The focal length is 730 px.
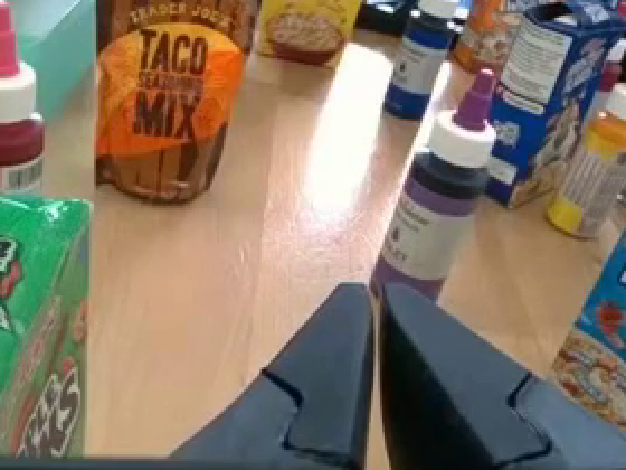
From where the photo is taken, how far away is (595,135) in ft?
1.42

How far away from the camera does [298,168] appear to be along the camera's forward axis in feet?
1.46

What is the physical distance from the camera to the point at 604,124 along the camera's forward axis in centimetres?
42.7

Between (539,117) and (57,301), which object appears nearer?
(57,301)

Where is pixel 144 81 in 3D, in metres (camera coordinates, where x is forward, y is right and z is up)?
(0.343, -0.081, 0.074)

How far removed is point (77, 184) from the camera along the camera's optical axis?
375 millimetres

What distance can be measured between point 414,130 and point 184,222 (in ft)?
0.76

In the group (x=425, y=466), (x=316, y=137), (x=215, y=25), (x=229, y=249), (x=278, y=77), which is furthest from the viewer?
(x=278, y=77)

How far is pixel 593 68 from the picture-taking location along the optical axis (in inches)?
17.87

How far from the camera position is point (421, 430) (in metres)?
0.08

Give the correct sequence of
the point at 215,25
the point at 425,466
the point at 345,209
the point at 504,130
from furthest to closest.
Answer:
the point at 504,130, the point at 345,209, the point at 215,25, the point at 425,466

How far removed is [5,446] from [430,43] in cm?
45.7

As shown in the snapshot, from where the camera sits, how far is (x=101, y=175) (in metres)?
0.38

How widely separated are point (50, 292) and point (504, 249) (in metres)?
0.33

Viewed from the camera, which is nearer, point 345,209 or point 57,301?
point 57,301

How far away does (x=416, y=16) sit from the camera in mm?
519

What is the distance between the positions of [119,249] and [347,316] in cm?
26.7

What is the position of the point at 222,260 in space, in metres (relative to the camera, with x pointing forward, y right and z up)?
(0.354, -0.044, -0.012)

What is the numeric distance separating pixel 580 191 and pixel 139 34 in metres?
0.28

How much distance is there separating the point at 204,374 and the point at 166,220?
0.10 m

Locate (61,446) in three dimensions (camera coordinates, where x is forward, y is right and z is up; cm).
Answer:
(16.6, -5.7, -4.8)

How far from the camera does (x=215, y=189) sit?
1.327 ft

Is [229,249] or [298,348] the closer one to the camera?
[298,348]
